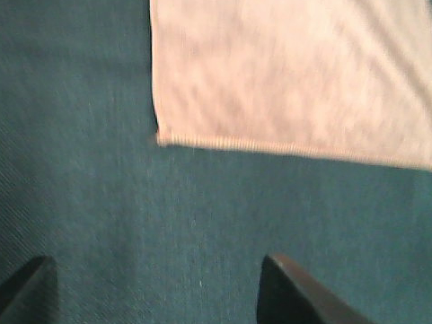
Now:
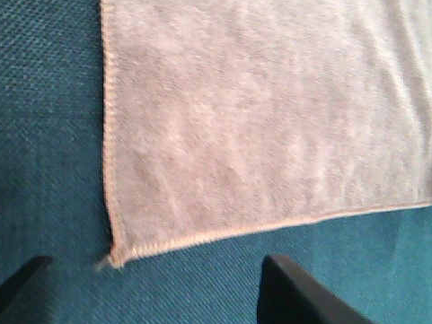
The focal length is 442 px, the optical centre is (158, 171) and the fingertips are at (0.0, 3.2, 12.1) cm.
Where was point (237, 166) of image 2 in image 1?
[245, 103]
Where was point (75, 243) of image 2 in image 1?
[136, 127]
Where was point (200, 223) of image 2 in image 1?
[219, 131]
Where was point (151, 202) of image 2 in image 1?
[183, 112]
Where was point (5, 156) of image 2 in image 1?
[91, 79]
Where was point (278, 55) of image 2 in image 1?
[274, 41]
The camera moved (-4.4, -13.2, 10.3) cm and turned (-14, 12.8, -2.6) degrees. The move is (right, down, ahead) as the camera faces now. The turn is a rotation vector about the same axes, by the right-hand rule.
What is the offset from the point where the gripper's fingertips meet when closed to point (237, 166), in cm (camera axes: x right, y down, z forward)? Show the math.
Same point in image 1: (245, 103)
Lens distortion: small
Without the rotation = (245, 103) rotated by (14, -12.8, 2.6) degrees = (153, -10)
Parallax in y = -10 − 166 = -176 px
Pixels from centre = -10 − 171 = -181 px
Depth = (focal length × move down − pixels from centre × move ahead) ÷ parallax = (442 × (-13.2) − (-181) × 10.3) ÷ (-176) = (-5834.4 − (-1864.3)) ÷ (-176) = -3970.1 ÷ (-176) = 22.6 cm
Right of the camera = (x − centre x) × depth ÷ focal length = (237 − 158) × 22.6 ÷ 442 = 4.0 cm
Down from the camera = (y − centre y) × depth ÷ focal length = (166 − 171) × 22.6 ÷ 442 = -0.3 cm
From the fingertips = (right, down, depth) − fingertips = (4.0, -0.3, 22.6) − (0.0, 3.2, 12.1) = (4.0, -3.5, 10.5) cm
Would the fingertips close on that exact spot? no
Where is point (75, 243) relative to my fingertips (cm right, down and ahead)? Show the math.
Same point in image 1: (136, 127)
Lens distortion: small
Without the rotation = (136, 127) rotated by (14, -12.8, 2.6) degrees = (34, 5)
Parallax in y = 5 − 243 = -238 px
Pixels from centre = 5 − 171 = -166 px
Depth = (focal length × move down − pixels from centre × move ahead) ÷ parallax = (442 × (-13.2) − (-166) × 10.3) ÷ (-238) = (-5834.4 − (-1709.8)) ÷ (-238) = -4124.6 ÷ (-238) = 17.3 cm
Right of the camera = (x − centre x) × depth ÷ focal length = (75 − 158) × 17.3 ÷ 442 = -3.2 cm
Down from the camera = (y − centre y) × depth ÷ focal length = (243 − 171) × 17.3 ÷ 442 = 2.8 cm
From the fingertips = (right, down, depth) − fingertips = (-3.2, 2.8, 17.3) − (0.0, 3.2, 12.1) = (-3.2, -0.4, 5.2) cm
Would the fingertips close on that exact spot? no
